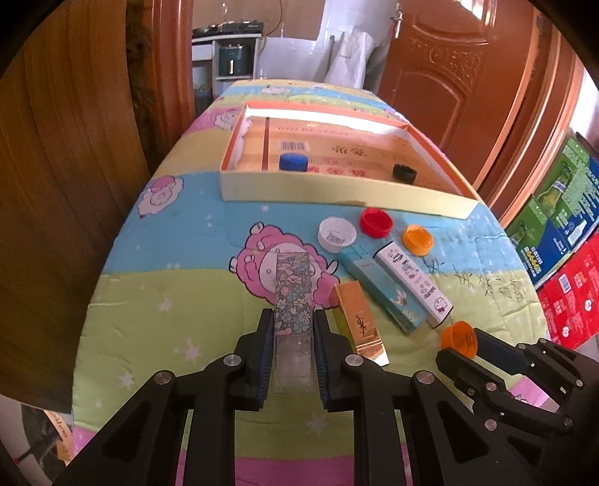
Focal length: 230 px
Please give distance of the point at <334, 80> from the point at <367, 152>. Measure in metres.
1.508 m.
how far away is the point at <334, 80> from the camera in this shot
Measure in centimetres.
129.2 cm.
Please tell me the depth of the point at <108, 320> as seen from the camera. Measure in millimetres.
122 mm.
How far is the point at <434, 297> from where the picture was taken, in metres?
0.155 m.
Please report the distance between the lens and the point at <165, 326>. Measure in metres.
0.129 m.
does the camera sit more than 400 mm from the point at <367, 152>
Nope.
